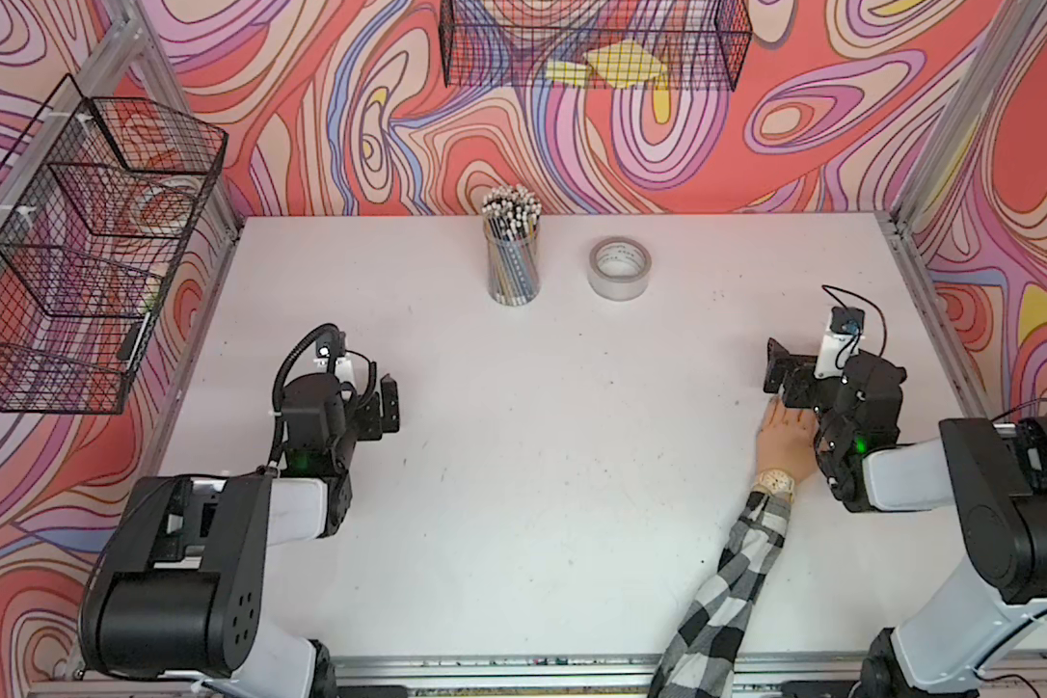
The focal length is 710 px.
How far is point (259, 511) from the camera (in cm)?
49.9
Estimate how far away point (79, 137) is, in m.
0.816
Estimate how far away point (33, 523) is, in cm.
78.1
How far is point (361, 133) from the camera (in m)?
1.142
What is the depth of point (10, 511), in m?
0.754
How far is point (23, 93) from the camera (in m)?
0.770
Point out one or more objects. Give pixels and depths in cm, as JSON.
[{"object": "clear tape roll", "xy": [617, 267], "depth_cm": 115.1}, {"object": "yellow sticky notes", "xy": [619, 64], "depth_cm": 93.2}]
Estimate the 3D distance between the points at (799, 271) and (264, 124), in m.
0.895
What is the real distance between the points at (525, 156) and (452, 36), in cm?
28.4
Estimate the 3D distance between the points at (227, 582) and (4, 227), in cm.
47.3
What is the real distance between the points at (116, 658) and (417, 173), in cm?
87.3
